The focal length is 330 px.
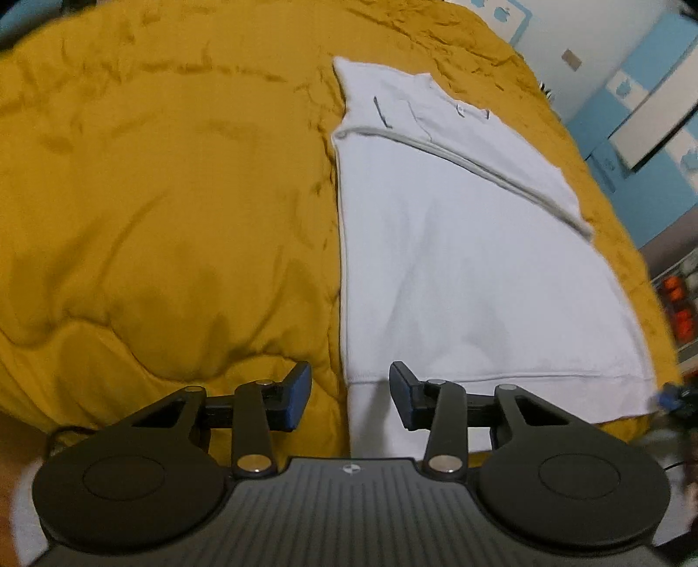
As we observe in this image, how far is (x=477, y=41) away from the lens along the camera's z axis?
1018 millimetres

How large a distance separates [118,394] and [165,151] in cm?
17.2

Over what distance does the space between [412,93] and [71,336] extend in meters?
0.53

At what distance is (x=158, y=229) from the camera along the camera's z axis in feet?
0.53

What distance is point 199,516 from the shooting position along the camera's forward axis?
0.04 metres

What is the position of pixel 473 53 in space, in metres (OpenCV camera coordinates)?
(0.521, -1.026, 1.018)

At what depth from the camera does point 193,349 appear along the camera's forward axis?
0.15 m

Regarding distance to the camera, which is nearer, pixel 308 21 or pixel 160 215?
pixel 160 215

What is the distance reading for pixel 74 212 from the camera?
14.2 centimetres

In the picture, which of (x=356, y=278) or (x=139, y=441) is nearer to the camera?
(x=139, y=441)

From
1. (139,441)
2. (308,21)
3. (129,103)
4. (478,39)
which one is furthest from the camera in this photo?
(478,39)

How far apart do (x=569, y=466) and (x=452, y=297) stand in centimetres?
17.9

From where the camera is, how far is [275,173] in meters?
0.22

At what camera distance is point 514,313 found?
0.806 ft

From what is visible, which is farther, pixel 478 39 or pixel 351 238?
pixel 478 39

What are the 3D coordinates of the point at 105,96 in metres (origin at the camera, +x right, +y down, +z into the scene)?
(-0.243, -0.202, 0.211)

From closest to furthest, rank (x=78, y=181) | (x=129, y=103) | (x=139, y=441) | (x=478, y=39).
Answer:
(x=139, y=441) < (x=78, y=181) < (x=129, y=103) < (x=478, y=39)

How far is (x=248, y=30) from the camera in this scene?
390 mm

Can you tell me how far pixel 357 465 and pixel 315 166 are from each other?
0.23m

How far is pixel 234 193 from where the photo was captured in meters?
0.20

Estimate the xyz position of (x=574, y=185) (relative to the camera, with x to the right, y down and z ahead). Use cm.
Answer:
(53.4, -26.9, 61.2)

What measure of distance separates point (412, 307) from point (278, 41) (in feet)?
1.59

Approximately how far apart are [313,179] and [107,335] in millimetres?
177
